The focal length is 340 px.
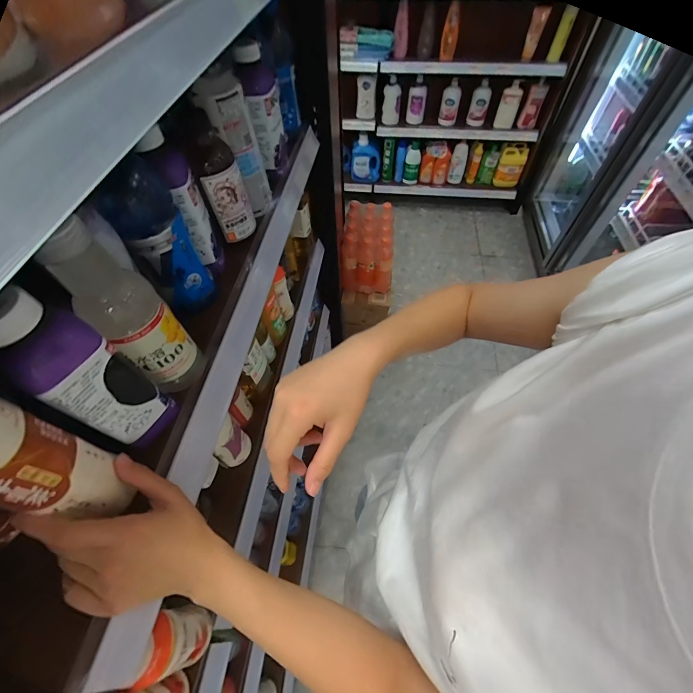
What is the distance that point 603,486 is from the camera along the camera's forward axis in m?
0.18

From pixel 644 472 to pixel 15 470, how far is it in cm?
35.5

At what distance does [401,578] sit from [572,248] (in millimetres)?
1746

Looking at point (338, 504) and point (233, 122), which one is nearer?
point (233, 122)

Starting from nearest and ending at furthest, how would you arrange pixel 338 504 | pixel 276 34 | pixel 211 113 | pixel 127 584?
pixel 127 584 → pixel 211 113 → pixel 276 34 → pixel 338 504

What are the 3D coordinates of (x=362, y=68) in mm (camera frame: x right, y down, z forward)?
(88, -1528, 1849)

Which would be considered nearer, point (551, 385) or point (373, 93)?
point (551, 385)

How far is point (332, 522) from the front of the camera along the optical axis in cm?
130.7

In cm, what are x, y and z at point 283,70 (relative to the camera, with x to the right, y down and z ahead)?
(-11.0, -47.7, 58.1)

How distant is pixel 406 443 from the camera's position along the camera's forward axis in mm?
1439

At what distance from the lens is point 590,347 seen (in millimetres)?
211

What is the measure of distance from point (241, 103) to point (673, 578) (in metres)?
0.56

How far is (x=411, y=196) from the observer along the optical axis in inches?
91.89

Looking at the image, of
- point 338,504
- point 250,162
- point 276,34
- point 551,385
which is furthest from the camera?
point 338,504

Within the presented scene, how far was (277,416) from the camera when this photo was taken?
10.58 inches

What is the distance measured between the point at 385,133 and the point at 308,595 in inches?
94.94

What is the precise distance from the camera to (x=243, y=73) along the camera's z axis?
1.589 ft

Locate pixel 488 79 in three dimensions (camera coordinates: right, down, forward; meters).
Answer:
(0.669, -1.260, 1.586)

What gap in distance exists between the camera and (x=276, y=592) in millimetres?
309

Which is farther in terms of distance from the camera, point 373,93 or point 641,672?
point 373,93

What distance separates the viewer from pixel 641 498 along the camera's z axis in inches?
6.36

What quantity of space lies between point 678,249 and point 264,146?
0.57m

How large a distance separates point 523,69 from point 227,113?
1.67 meters
